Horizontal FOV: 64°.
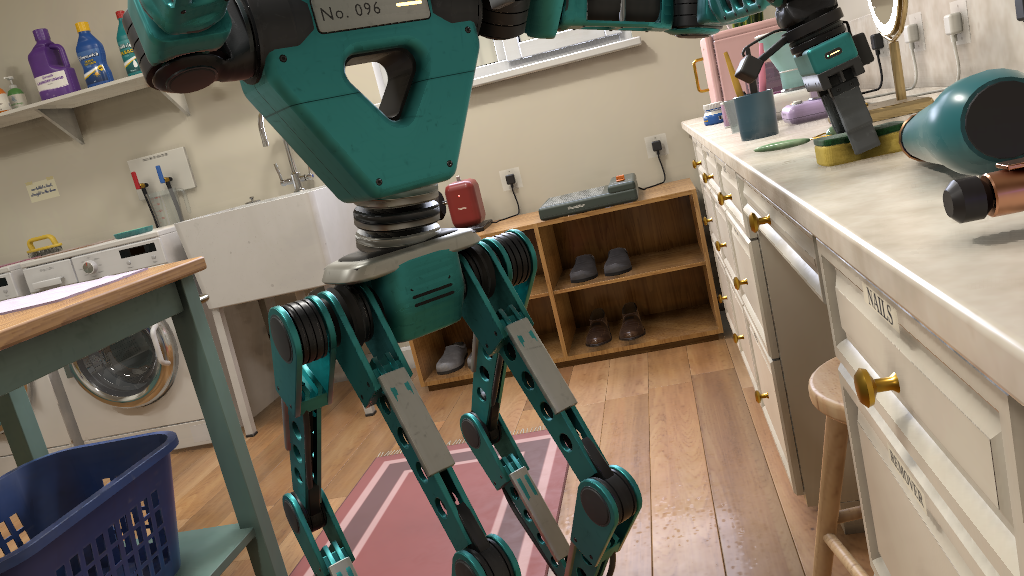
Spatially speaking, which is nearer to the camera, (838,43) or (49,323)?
(838,43)

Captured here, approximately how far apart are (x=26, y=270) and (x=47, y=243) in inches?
28.64

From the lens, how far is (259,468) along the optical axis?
2.79 m

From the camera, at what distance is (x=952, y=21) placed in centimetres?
158.3

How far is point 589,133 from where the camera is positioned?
326.5cm

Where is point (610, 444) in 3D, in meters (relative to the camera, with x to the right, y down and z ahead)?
(0.276, 0.438, 2.290)

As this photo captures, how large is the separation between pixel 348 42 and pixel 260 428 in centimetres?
255.8

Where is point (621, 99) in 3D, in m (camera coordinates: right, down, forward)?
(0.431, -0.741, 3.216)

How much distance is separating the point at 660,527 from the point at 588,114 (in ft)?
6.22

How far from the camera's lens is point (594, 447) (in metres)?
1.09

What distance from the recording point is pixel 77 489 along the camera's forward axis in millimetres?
1796

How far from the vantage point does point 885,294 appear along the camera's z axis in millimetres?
567

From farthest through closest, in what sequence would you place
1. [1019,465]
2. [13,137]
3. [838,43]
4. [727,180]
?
[13,137] > [727,180] > [838,43] > [1019,465]

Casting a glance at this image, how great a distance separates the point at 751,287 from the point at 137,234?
236.3 cm

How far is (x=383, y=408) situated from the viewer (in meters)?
1.05

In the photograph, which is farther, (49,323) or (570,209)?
(570,209)

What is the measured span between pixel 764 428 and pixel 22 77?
134.14 inches

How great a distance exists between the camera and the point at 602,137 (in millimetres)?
3261

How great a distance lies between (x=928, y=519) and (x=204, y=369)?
4.965 feet

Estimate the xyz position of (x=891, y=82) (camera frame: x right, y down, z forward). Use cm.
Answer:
(98.0, -53.1, 211.2)

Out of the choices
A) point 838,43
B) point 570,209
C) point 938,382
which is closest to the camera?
point 938,382

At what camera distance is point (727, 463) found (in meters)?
2.01

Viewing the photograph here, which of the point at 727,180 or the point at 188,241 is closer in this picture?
the point at 727,180
